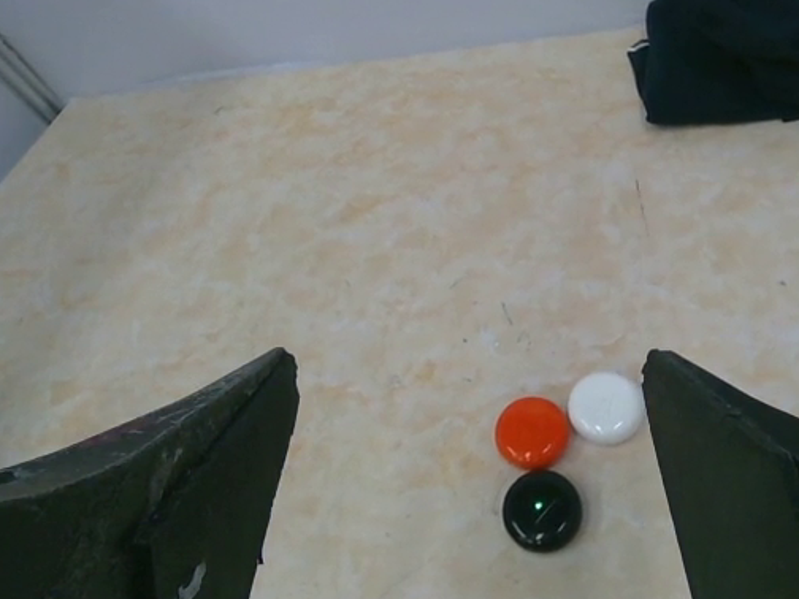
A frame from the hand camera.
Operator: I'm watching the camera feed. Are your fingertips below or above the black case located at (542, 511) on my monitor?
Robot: The fingertips appear above the black case located at (542, 511) in the image.
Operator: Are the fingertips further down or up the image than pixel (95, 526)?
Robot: In the image, the fingertips appear further up.
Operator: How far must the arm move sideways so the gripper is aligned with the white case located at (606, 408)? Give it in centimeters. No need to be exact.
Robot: Looks like 8 cm right.
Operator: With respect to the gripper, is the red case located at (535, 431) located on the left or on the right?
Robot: Right, that's it.
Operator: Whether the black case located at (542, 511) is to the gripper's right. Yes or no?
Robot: yes
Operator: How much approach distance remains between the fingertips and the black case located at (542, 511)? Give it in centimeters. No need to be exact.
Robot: It's 5 cm.
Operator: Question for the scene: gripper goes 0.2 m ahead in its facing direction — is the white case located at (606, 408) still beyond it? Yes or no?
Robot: no
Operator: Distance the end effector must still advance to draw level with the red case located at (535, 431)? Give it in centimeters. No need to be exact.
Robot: Around 10 cm to go.
